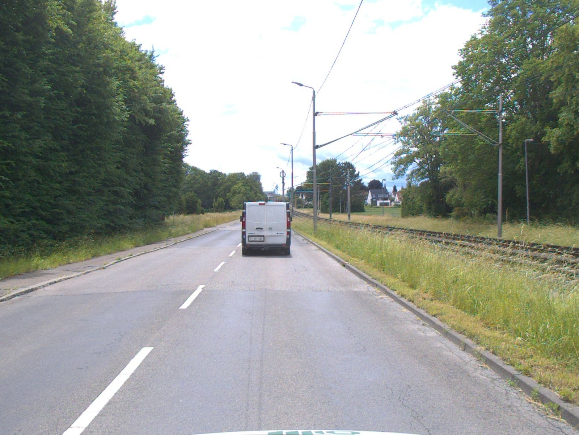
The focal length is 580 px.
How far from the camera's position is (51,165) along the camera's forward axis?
24727 mm

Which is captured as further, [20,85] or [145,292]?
[20,85]

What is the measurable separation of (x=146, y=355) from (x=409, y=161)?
240 feet

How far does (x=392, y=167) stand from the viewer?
259 ft

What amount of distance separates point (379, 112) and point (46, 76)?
19.8 m

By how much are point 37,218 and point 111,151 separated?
711 centimetres

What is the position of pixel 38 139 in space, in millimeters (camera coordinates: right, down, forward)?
(-9020, -2655, 20910)

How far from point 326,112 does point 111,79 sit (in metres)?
13.5

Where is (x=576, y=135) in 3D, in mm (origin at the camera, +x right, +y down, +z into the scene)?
(17876, -4871, 36534)

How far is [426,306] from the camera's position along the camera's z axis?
365 inches

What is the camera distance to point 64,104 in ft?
79.9

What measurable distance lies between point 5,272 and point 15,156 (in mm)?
6449

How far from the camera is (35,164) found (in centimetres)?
2183

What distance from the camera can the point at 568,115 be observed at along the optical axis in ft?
113

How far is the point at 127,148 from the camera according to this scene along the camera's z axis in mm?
34943

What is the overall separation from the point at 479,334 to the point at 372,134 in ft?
95.3

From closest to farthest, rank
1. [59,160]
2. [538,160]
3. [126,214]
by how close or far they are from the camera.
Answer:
[59,160] → [126,214] → [538,160]

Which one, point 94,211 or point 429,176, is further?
point 429,176

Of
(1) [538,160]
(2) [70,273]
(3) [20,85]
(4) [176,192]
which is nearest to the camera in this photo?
(2) [70,273]

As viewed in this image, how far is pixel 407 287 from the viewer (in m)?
11.2

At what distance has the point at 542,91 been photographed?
41.3 m

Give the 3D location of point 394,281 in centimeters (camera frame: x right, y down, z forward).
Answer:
(218, 127, 1220)

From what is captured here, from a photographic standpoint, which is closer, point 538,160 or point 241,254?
point 241,254
